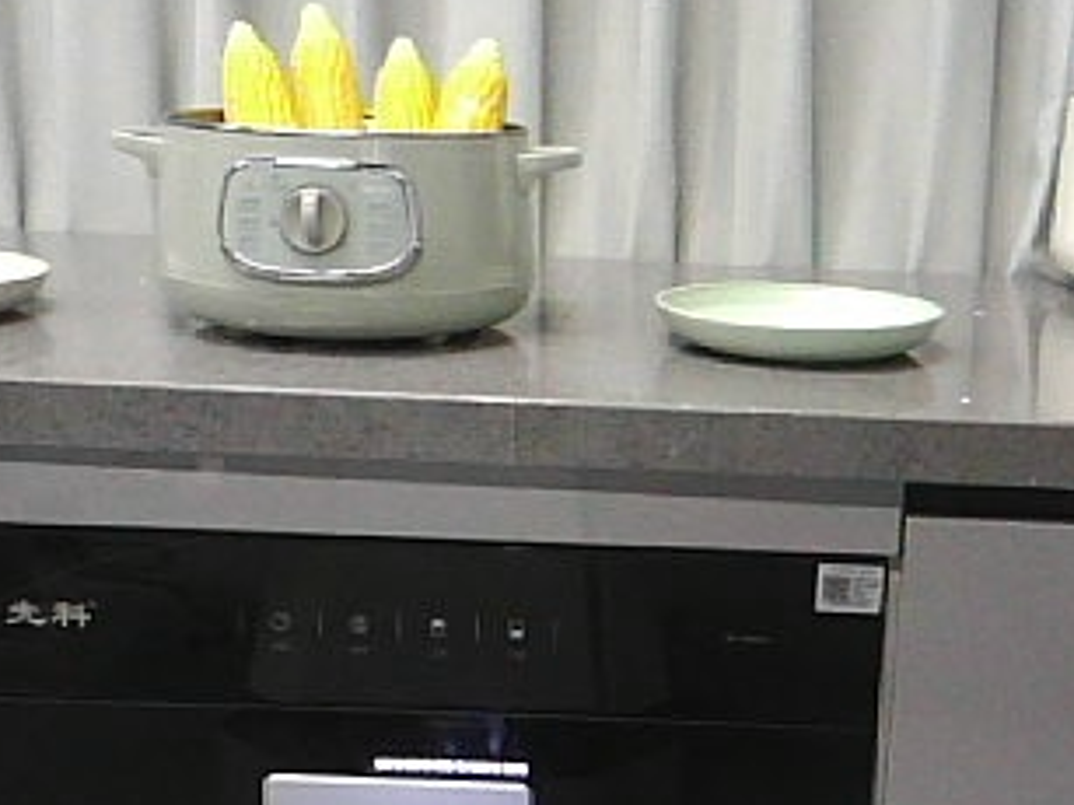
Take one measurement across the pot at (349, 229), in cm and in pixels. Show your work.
Real size ≈ 23.8 cm
Edge pixels: (158, 221), (532, 238)
Apparent size = √((532 - 158)² + (238 - 221)²) = 374 px
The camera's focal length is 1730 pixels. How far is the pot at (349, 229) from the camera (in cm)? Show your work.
Distance = focal length × real size / apparent size = 1730 × 23.8 / 374 = 110.1 cm
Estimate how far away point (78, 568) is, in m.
1.036
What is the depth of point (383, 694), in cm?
106.2
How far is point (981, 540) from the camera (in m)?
1.025
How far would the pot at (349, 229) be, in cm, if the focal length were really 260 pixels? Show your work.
Distance = focal length × real size / apparent size = 260 × 23.8 / 374 = 16.5 cm
